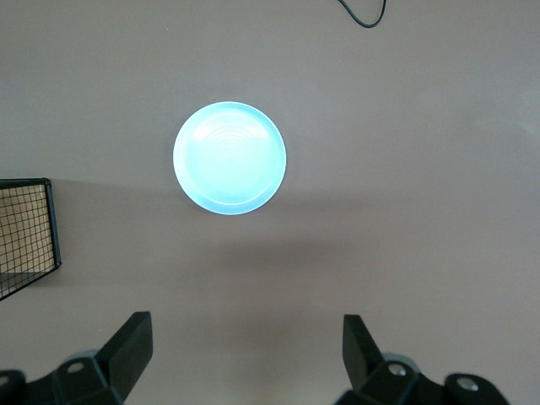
Question: Work out how far the plate is from the camera's viewpoint. Reply in plain English.
Answer: The depth of the plate is 55.4cm.

Question: Please work out how wide the plate is. Reply in plain English.
Answer: The plate is roughly 18.7cm across.

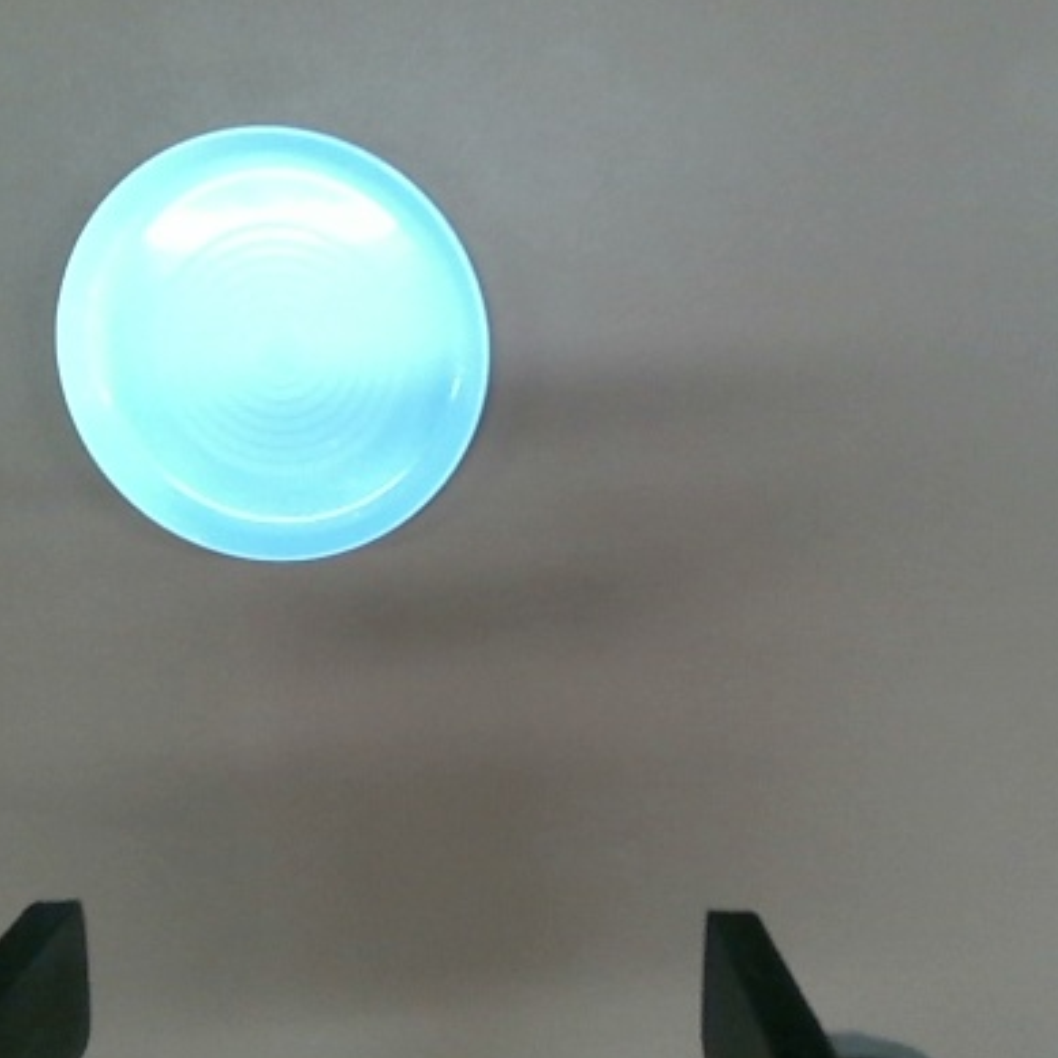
Question: Work out how far the plate is from the camera's viewpoint. Reply in plain English.
Answer: The depth of the plate is 47.0cm.

